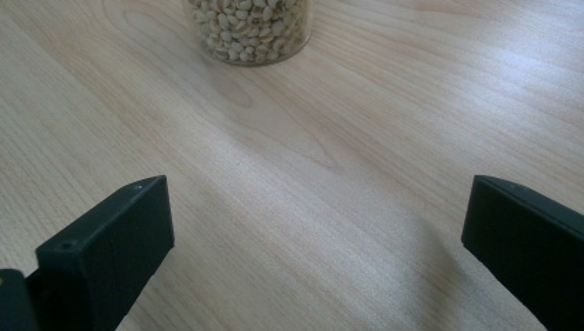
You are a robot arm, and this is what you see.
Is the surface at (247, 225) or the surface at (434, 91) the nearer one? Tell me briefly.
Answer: It looks like the surface at (247, 225) is nearer.
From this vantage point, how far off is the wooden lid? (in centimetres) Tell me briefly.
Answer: No wooden lid in view, so I can't say.
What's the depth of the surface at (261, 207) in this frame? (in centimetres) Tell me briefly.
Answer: Somewhere near 12.5 cm.
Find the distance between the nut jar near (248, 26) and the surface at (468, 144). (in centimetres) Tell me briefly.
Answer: ~12.1 cm
